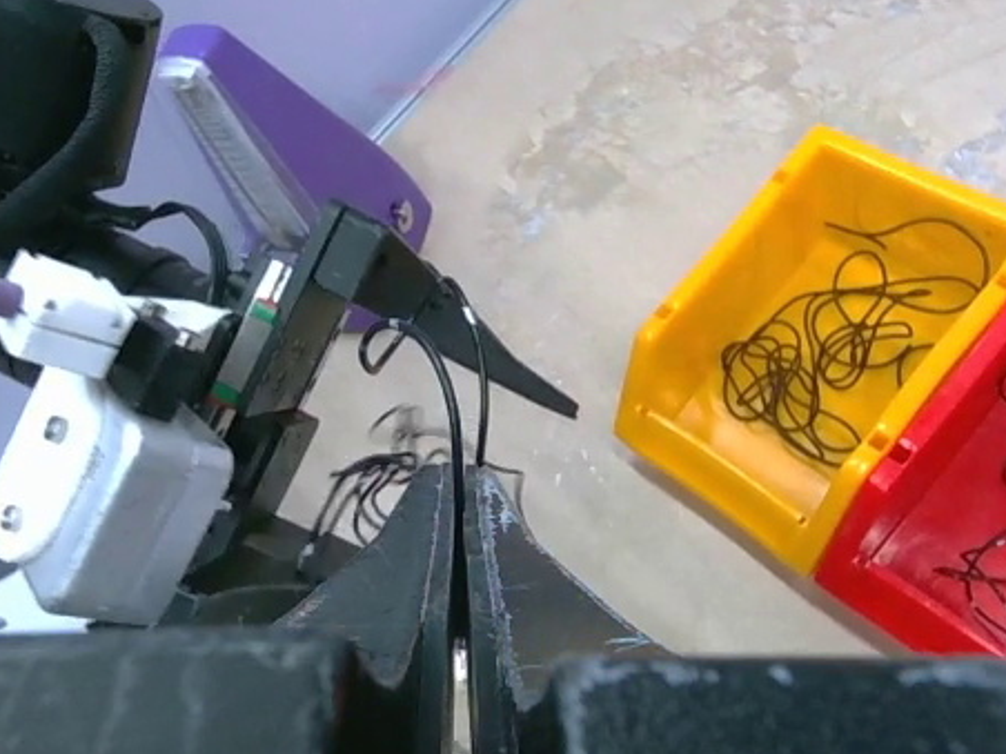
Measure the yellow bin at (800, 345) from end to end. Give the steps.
Physical span ≈ 18.3 cm
Edges: (694, 492), (929, 171)
Apparent span = √((929 - 694)² + (492 - 171)²) = 398 px
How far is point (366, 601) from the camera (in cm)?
8.7
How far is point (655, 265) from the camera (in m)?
0.523
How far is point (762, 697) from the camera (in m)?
0.032
